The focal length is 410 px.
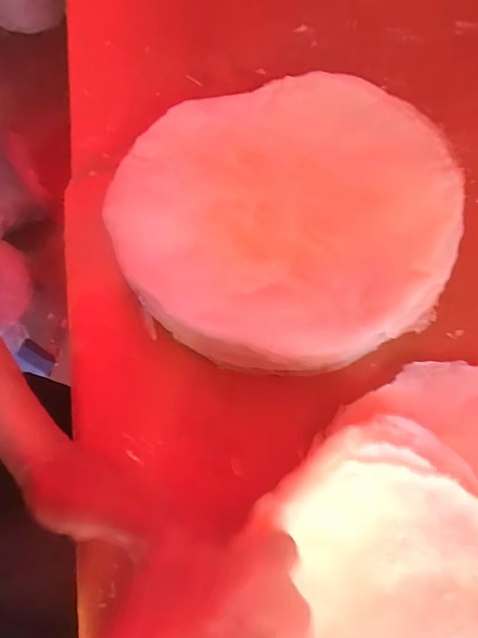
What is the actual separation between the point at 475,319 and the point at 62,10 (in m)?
2.15

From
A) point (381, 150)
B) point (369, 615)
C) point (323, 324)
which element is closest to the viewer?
point (369, 615)

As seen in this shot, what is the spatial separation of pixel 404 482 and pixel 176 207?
1.108 feet

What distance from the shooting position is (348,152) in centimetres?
46.3

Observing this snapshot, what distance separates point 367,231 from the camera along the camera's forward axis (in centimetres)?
43.1

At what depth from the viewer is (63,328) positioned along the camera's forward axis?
1308 millimetres

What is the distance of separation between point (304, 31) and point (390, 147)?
365 mm

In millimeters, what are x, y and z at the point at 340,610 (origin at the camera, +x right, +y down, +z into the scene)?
(72, 209, 290)

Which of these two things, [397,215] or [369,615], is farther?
[397,215]

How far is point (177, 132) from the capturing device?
495mm

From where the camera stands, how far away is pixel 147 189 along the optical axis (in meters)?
0.45

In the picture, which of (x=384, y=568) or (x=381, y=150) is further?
(x=381, y=150)

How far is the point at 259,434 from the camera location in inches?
15.97

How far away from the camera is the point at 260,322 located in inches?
15.17

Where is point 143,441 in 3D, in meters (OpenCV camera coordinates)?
(-0.095, 0.122, 0.406)

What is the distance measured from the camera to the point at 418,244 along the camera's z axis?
1.389ft

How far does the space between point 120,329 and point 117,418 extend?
10.0 centimetres

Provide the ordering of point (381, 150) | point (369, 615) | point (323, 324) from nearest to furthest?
point (369, 615) < point (323, 324) < point (381, 150)

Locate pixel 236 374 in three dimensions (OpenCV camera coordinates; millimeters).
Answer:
(-3, 59, 432)

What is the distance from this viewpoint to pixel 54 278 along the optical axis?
57.66 inches

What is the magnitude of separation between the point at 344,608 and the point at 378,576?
0.109 feet

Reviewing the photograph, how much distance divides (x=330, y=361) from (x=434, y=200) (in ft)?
0.66
